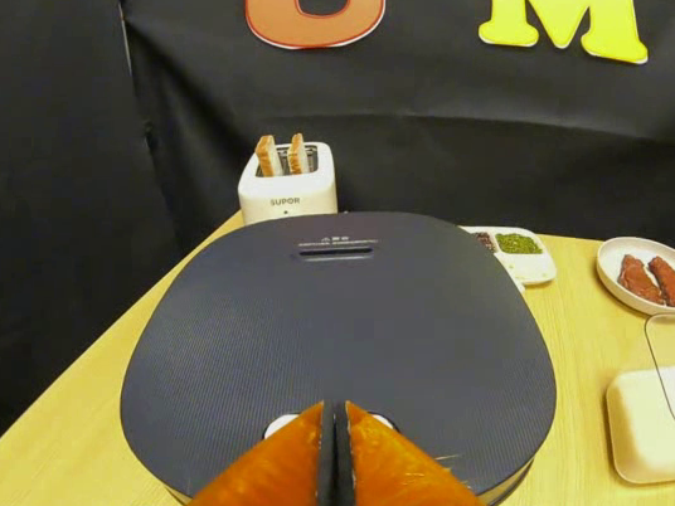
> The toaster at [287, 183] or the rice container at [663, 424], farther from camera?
It's the toaster.
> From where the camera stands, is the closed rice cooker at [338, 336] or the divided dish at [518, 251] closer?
Closer: the closed rice cooker
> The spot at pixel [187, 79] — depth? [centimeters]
I'd say 68.2 centimeters.
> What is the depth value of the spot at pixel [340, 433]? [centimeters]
Somewhere near 12.1 centimeters.
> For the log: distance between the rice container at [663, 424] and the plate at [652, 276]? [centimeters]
The distance is about 34.8 centimeters.
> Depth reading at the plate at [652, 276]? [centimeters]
It's roughly 46.9 centimeters from the lens.
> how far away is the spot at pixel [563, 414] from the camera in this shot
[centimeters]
30.1 centimeters.
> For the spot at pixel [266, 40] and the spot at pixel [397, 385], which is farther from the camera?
My answer is the spot at pixel [266, 40].
